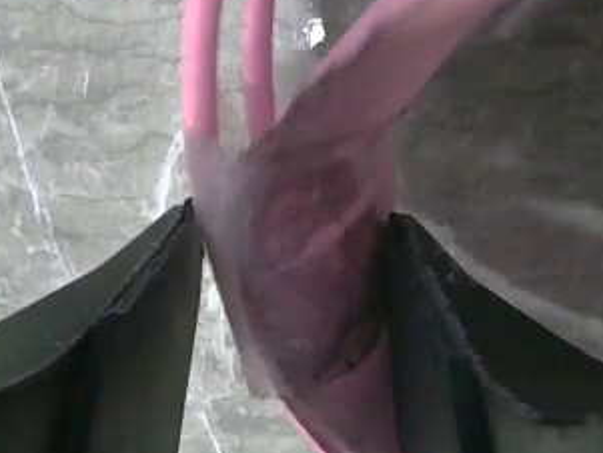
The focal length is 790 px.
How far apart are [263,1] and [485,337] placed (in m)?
0.092

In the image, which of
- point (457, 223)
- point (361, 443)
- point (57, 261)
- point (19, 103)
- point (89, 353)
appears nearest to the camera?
point (89, 353)

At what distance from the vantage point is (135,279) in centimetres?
10.7

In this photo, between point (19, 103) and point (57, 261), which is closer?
point (19, 103)

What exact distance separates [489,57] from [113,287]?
0.086 metres

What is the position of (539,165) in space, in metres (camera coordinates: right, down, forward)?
(0.049, -0.013, 0.158)

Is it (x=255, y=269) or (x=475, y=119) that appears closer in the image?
(x=255, y=269)

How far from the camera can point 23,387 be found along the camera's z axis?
6.8 cm

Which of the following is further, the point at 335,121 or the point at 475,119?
the point at 475,119

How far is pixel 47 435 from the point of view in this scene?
73 mm

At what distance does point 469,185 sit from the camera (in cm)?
16.6

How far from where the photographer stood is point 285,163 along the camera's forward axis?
129mm

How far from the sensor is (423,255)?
118 mm

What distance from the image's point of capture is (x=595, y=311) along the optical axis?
0.173 metres

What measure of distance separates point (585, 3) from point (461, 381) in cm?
9.1

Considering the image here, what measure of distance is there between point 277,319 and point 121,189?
81 millimetres

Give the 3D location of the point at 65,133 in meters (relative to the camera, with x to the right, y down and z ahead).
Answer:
(-0.059, -0.023, 0.196)

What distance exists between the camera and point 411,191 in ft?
0.564

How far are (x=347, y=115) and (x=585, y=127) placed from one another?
0.175 ft

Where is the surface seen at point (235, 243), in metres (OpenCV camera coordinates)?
(-0.011, 0.003, 0.132)

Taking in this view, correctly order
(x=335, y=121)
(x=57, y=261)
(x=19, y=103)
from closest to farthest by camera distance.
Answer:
(x=335, y=121), (x=19, y=103), (x=57, y=261)

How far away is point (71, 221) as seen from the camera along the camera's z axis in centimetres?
21.1

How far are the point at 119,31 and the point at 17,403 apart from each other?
12.4cm
